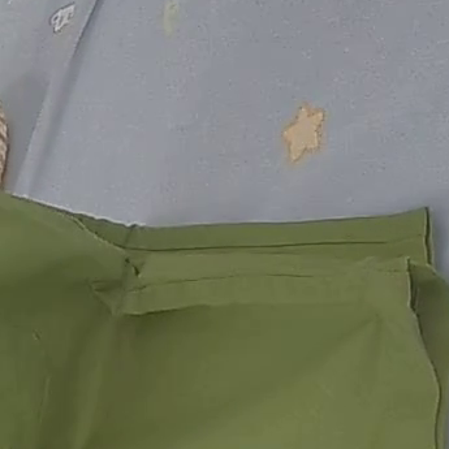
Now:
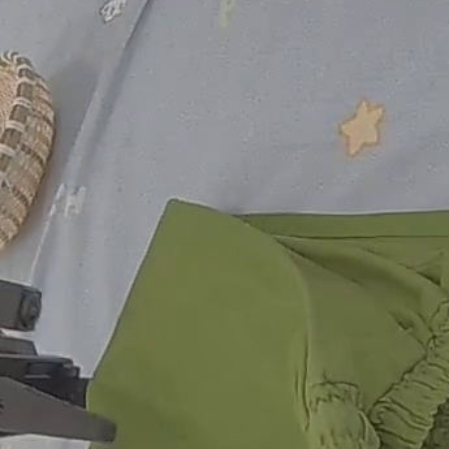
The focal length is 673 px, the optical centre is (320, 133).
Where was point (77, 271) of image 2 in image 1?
hidden
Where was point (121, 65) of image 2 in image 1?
[70, 76]
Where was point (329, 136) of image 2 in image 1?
[272, 142]
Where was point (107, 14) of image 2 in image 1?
[56, 24]
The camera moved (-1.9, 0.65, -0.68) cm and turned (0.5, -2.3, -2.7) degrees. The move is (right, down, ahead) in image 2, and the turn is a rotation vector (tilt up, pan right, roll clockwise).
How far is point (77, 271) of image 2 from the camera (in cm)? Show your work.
In image 1: hidden, so can't triangulate
Estimated depth ≈ 55.3 cm
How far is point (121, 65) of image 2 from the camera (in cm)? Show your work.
In image 1: (70, 76)
Lens distortion: too large to triangulate
Estimated depth ≈ 65.5 cm
